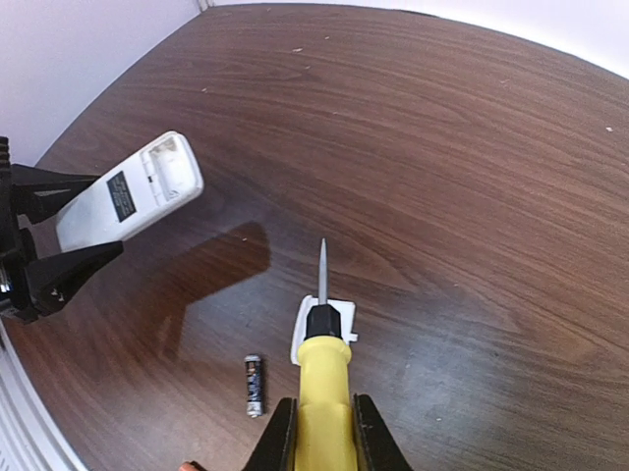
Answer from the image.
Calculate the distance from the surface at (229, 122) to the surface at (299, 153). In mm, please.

The distance from the surface at (229, 122) to the surface at (299, 153) is 107 millimeters.

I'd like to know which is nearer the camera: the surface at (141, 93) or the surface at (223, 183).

Between the surface at (141, 93) and the surface at (223, 183), the one more in the foreground is the surface at (223, 183).

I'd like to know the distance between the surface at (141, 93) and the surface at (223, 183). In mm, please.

The surface at (223, 183) lies at a distance from the surface at (141, 93) of about 298 millimeters.

